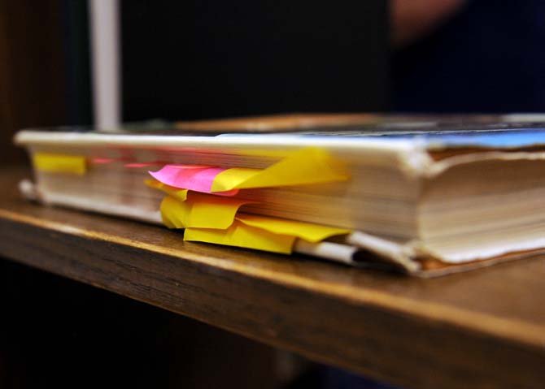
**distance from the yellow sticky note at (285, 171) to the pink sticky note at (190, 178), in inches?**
Estimated: 1.9 inches.

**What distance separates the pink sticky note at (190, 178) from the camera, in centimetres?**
Depth: 37.2 centimetres.

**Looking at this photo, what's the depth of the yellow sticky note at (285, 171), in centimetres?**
Around 34.0 centimetres.

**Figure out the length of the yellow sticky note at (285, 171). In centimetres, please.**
My estimate is 4.7 centimetres.

